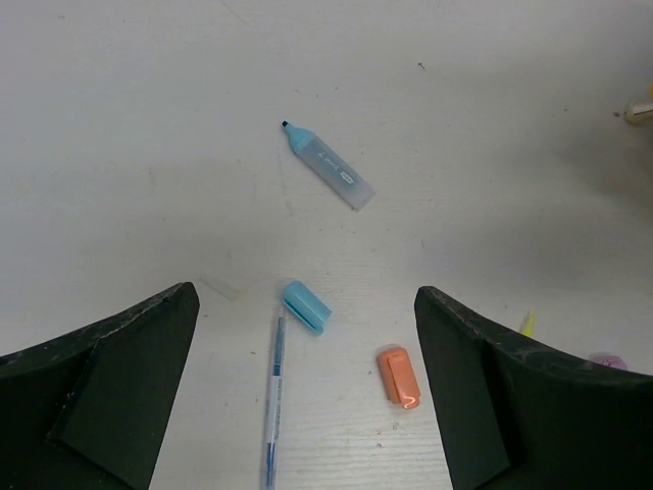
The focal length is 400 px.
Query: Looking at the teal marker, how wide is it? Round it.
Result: 1 inch
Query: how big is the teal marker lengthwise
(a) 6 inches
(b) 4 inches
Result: b
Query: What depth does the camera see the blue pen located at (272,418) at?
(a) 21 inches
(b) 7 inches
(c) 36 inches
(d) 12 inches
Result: d
